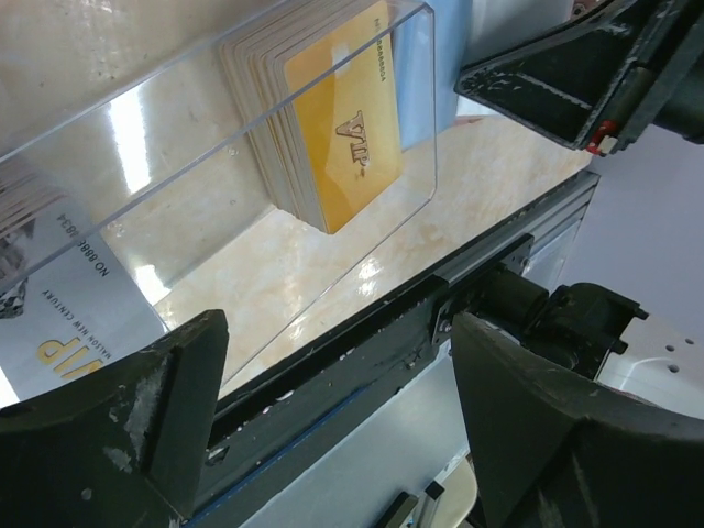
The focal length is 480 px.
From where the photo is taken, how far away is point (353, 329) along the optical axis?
39.2 centimetres

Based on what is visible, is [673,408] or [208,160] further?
[673,408]

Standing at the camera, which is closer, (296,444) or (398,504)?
(296,444)

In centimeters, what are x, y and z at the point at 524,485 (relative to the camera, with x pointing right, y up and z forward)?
(3.3, -4.2, 9.1)

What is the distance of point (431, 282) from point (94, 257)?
34.9 centimetres

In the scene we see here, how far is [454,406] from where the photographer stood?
2.378 ft

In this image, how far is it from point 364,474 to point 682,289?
0.530 metres

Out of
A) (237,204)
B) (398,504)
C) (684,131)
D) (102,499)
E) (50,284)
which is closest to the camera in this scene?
(102,499)

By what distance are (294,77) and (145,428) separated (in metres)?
0.126

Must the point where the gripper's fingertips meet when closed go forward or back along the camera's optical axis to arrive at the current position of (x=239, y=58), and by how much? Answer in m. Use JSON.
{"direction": "forward", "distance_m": 0.027}

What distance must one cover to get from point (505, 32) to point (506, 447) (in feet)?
0.941

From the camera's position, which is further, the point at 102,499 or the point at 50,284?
the point at 50,284

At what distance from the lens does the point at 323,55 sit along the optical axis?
0.562 ft

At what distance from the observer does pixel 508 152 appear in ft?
1.447

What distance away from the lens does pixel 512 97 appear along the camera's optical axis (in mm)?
291

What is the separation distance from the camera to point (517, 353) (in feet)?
0.355

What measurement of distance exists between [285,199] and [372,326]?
204mm

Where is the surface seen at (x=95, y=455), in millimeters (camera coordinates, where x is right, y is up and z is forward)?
(-38, -29, 69)

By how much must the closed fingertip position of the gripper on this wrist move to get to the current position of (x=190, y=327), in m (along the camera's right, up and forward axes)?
(-0.038, 0.003, -0.024)

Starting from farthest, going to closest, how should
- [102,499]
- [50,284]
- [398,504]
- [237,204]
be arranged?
[398,504], [237,204], [50,284], [102,499]

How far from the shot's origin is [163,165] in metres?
0.192

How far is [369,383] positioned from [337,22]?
1.109 feet

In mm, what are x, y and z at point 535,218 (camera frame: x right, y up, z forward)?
(225, 56, 594)

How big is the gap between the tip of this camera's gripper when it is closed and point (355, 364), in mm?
270

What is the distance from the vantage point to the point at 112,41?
0.157 m

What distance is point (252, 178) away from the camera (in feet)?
0.755

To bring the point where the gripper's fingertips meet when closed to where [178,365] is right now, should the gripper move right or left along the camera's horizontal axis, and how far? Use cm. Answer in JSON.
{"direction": "left", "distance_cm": 3.3}
